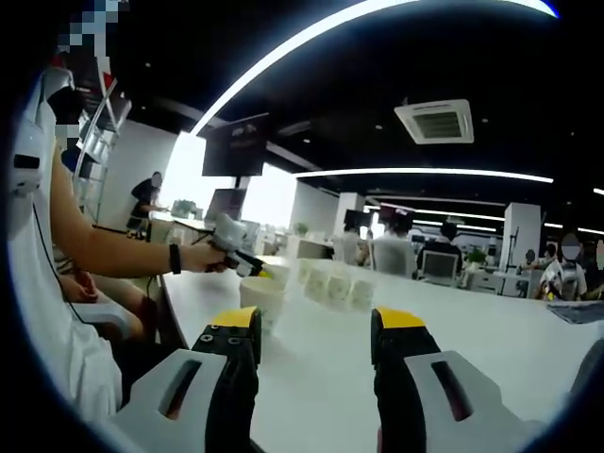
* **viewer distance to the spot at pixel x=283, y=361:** 0.23 metres
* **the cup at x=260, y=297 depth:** 0.26 metres
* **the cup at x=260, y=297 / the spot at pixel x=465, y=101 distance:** 2.43 metres
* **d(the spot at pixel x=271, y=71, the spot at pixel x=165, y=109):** 2.83 metres
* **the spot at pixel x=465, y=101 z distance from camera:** 1.37 metres
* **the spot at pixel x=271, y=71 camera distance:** 2.23 metres
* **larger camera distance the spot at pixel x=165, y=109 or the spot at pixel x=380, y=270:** the spot at pixel x=165, y=109
